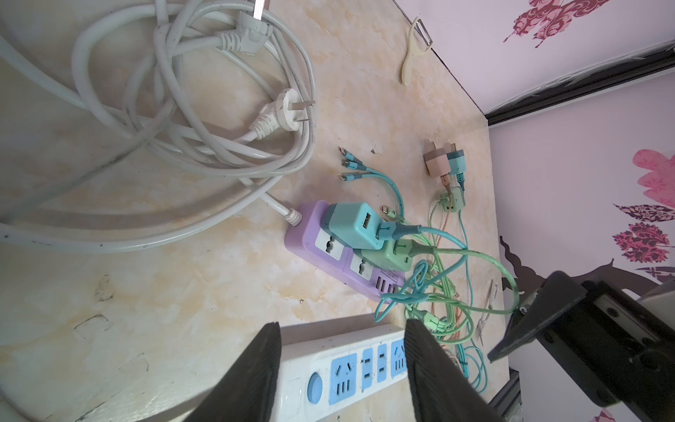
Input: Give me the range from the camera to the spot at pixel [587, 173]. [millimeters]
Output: Around 630mm.
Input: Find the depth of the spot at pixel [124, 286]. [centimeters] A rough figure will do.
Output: I'd say 15cm.
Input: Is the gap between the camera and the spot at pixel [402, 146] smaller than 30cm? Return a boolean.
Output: false
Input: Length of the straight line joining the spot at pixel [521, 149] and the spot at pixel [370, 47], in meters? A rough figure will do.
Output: Close to 0.66m.
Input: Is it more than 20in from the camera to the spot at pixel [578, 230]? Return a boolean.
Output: true
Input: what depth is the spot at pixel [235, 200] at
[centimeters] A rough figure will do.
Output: Its depth is about 20cm.
